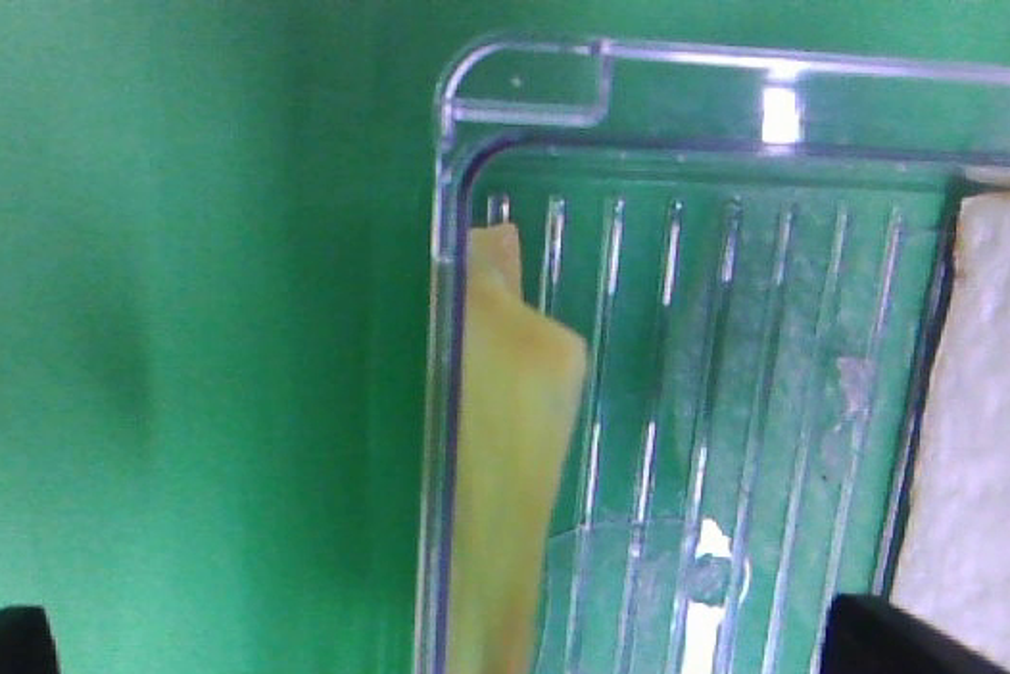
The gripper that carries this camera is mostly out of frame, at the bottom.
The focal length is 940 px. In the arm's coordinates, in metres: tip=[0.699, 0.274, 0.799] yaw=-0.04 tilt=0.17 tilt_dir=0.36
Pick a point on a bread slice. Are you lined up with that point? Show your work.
Bread slice: at (976, 561)
Going straight down, the gripper lands at: (378, 485)
Error right in the picture ≈ 0.109 m
Error up in the picture ≈ -0.010 m
Picture right, in the arm's axes = (cos(yaw), sin(yaw)) = (cos(-0.04), sin(-0.04)) = (0.999, -0.040)
Picture up, in the arm's axes = (-sin(yaw), cos(yaw)) = (0.040, 0.999)
Move = error right · picture right + error up · picture up = 0.109 · (0.999, -0.040) + (-0.010) · (0.040, 0.999) = (0.108, -0.014) m
Goal = tip + move = (0.699, 0.274) + (0.108, -0.014) = (0.807, 0.260) m
Length of the move = √(0.108² + (-0.014)²) = 0.109 m
Lined up (within 0.02 m)? 0.109 ≥ 0.02, so no
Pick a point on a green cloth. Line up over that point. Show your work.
Green cloth: at (127, 229)
Going straight down, the gripper lands at: (378, 485)
Error right in the picture ≈ -0.042 m
Error up in the picture ≈ 0.048 m
Picture right, in the arm's axes = (cos(yaw), sin(yaw)) = (cos(-0.04), sin(-0.04)) = (0.999, -0.040)
Picture up, in the arm's axes = (-sin(yaw), cos(yaw)) = (0.040, 0.999)
Move = error right · picture right + error up · picture up = -0.042 · (0.999, -0.040) + 0.048 · (0.040, 0.999) = (-0.040, 0.050) m
Goal = tip + move = (0.699, 0.274) + (-0.040, 0.050) = (0.659, 0.324) m
Length of the move = √((-0.040)² + 0.050²) = 0.064 m
Lined up before the move (within 0.02 m)? 0.064 ≥ 0.02, so no
